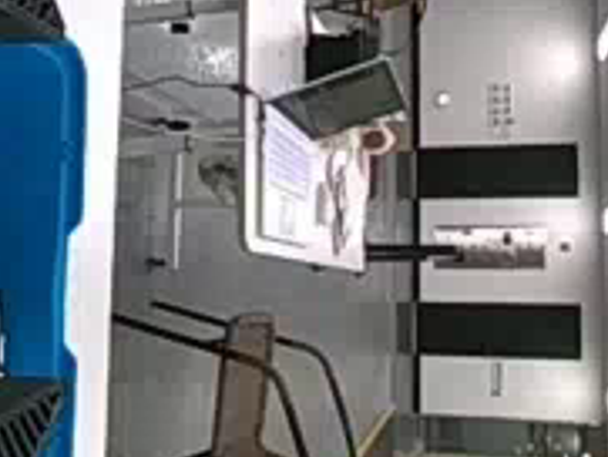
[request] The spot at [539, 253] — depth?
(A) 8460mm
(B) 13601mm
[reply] A
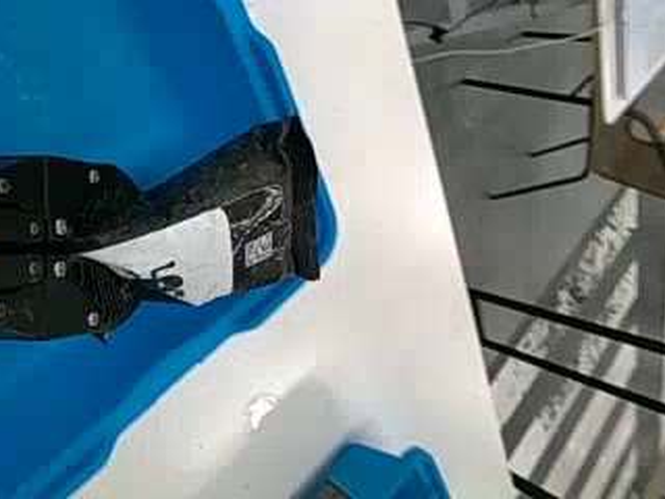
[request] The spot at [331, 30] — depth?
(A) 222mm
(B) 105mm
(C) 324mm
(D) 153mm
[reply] C
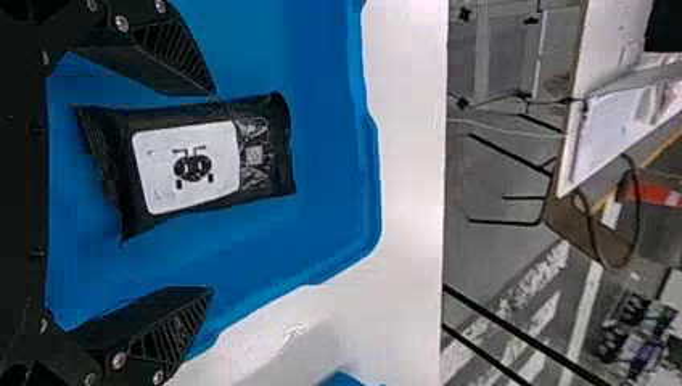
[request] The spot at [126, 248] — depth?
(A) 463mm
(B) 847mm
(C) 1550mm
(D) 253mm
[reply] D
